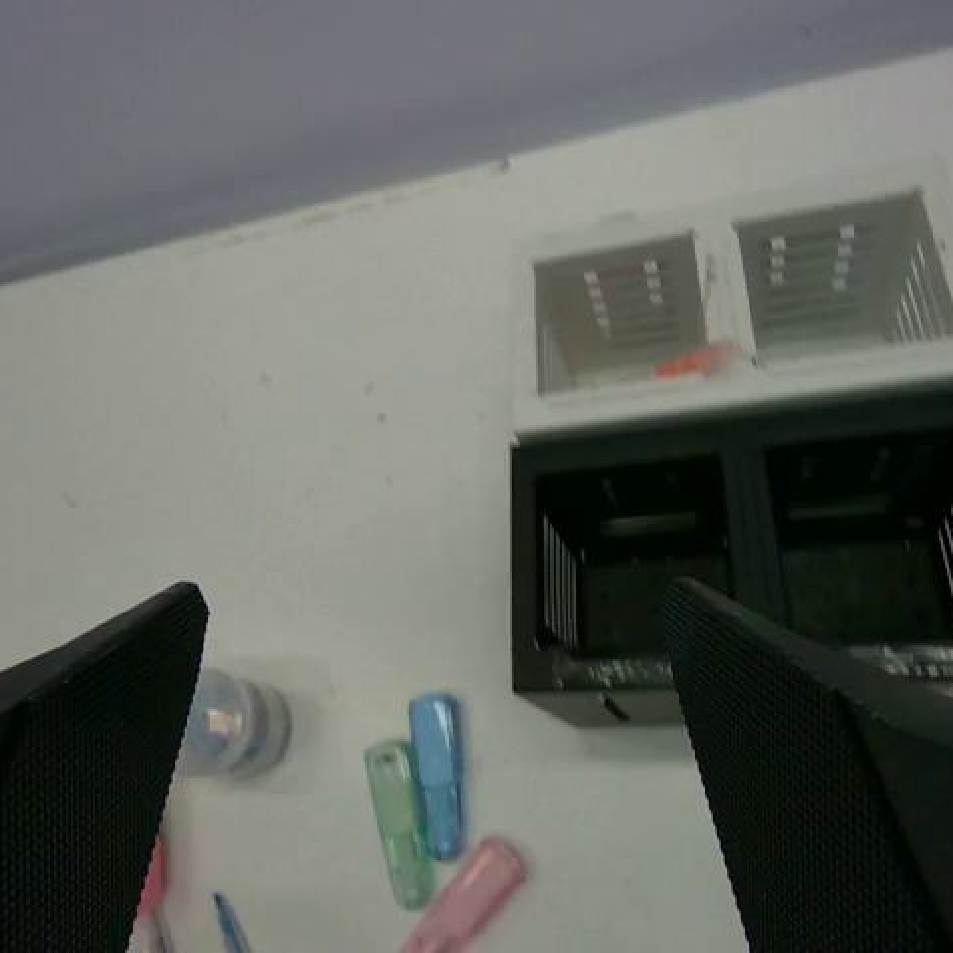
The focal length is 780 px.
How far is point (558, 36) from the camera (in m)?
0.535
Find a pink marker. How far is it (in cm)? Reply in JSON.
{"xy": [493, 872], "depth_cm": 38.7}
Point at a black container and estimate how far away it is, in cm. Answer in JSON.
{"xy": [876, 525], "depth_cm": 37.2}
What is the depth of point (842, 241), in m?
0.351
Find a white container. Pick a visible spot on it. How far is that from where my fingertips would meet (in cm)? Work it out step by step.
Where the fingertips would meet: pixel (433, 582), depth ≈ 14.9 cm
White container: pixel (237, 719), depth ≈ 42.7 cm
Forward = object depth − fingertip depth = 42.7 − 14.9 = 27.8 cm
Right of the fingertips ≈ -11.0 cm
Down from the fingertips ≈ 10.9 cm
Total distance = √(forward² + right² + down²) = √(27.8² + (-11.0)² + 10.9²) = 31.8 cm
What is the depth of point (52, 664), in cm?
10.4
